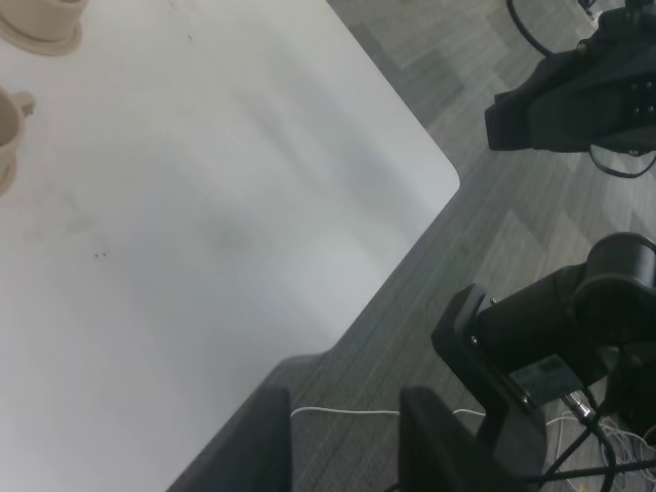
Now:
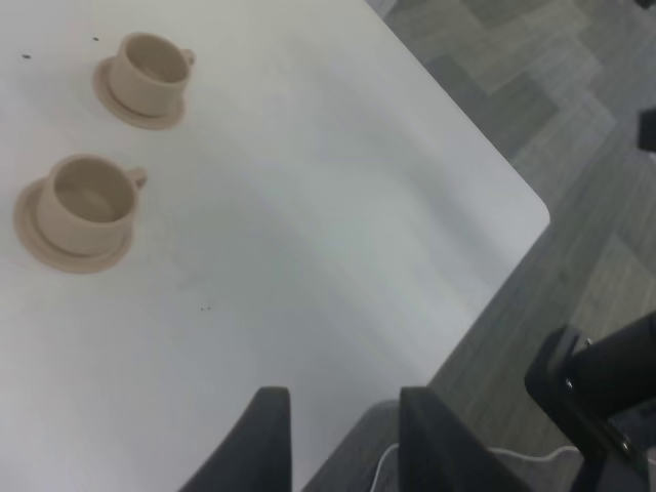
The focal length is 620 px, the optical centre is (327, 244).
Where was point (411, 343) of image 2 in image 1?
[324, 298]
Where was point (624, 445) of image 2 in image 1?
[524, 399]
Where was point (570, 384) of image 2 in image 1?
[475, 341]
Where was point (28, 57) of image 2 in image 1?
out of view
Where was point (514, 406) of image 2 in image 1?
[414, 371]
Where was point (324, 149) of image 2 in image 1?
[238, 93]
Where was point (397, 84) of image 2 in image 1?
[315, 34]
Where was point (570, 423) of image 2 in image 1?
[474, 379]
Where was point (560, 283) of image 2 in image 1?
[461, 255]
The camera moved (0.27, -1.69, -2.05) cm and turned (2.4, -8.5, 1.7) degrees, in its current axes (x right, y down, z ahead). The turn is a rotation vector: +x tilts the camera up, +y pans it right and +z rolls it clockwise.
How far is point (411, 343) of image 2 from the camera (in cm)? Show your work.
Match in image 1: (324, 298)
Lens distortion: small
Corrected for the turn = (324, 298) rotated by (-2.4, 8.5, -1.7) degrees = (419, 324)
Parallax in y = 324 − 343 = -19 px
Pixels from centre = 324 − 244 = 80 px
Depth = (focal length × move down − pixels from centre × move ahead) ÷ parallax = (620 × (-1.69) − 80 × (-2.05)) ÷ (-19) = (-1047.8 − (-164)) ÷ (-19) = -883.8 ÷ (-19) = 46.5 cm
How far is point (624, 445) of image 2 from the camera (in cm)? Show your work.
Match in image 1: (524, 399)
Lens distortion: small
Corrected for the turn = (524, 399) rotated by (-2.4, 8.5, -1.7) degrees = (640, 430)
Parallax in x = 640 − 624 = 16 px
Pixels from centre = 640 − 327 = 313 px
Depth = (focal length × move right − pixels from centre × move ahead) ÷ parallax = (620 × 0.27 − 313 × (-2.05)) ÷ 16 = (167.4 − (-641.65)) ÷ 16 = 809.05 ÷ 16 = 50.6 cm
